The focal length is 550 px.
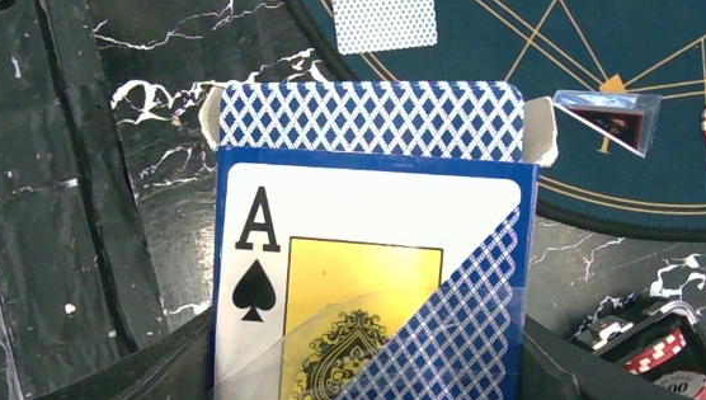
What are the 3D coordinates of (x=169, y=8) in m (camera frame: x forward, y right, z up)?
(0.352, -0.113, 0.118)

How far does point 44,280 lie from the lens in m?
0.341

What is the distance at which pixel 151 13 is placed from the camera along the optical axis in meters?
0.351

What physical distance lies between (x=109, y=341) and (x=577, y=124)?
32.7 centimetres

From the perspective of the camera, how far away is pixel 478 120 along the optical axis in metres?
0.110

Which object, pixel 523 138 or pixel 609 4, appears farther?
pixel 609 4

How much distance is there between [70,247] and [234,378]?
0.278 meters

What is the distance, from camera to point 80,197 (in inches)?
13.65

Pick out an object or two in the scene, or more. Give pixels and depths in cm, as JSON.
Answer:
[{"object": "blue card box", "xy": [370, 347], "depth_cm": 10.8}]

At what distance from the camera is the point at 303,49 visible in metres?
0.353

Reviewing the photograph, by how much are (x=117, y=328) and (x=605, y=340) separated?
29.9 centimetres

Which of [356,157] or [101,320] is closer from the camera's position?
[356,157]

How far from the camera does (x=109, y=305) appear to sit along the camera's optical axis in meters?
0.344

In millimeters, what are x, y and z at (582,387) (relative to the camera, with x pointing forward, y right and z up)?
(80, 35, -28)

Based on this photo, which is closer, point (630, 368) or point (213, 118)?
point (213, 118)

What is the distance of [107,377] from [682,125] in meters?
0.377

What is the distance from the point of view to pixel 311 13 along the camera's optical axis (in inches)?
13.79

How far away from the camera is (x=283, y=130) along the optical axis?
0.115 m
